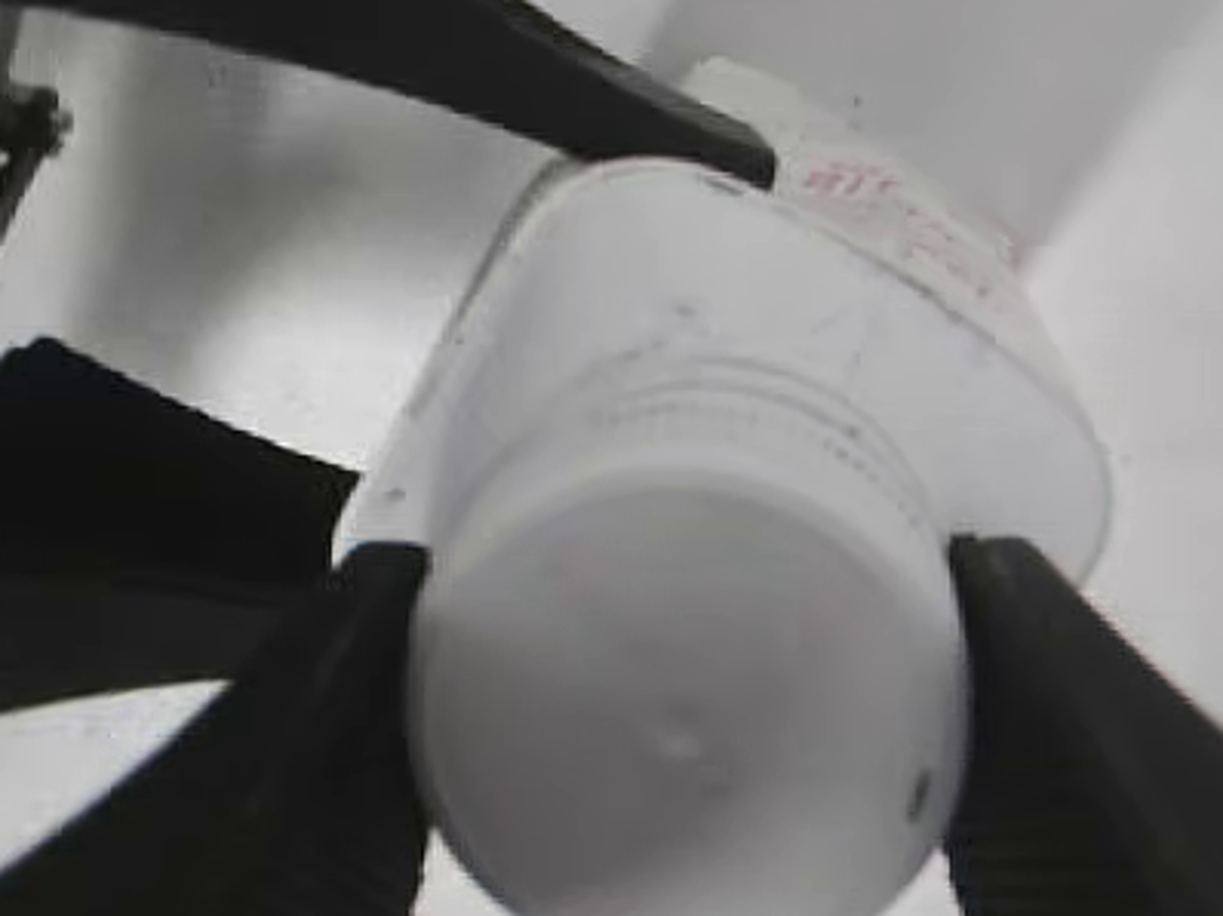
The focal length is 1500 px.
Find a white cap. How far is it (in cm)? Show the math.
Location: (689, 668)
Edge pixels: (416, 667), (963, 667)
Span in pixels = 963 - 416 = 547 px
Actual span ≈ 3.7 cm
Depth = focal length × actual span / span in pixels = 1500 × 3.7 / 547 = 10.1 cm
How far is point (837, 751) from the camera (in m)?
0.101
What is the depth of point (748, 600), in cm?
9.9
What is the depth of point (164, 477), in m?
0.159
